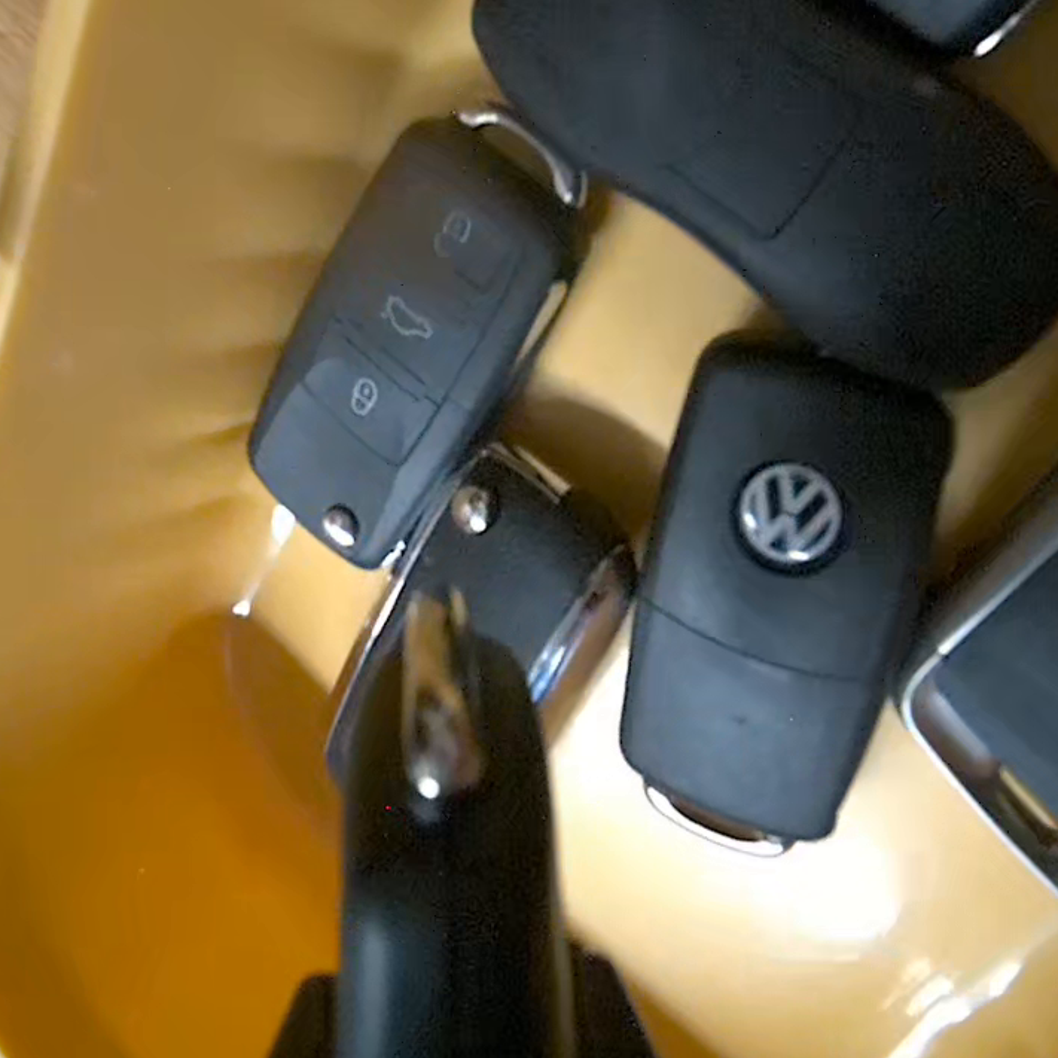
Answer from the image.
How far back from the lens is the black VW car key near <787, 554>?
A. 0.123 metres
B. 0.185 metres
A.

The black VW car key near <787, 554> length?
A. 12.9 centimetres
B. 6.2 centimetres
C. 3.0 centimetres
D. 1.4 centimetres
B.

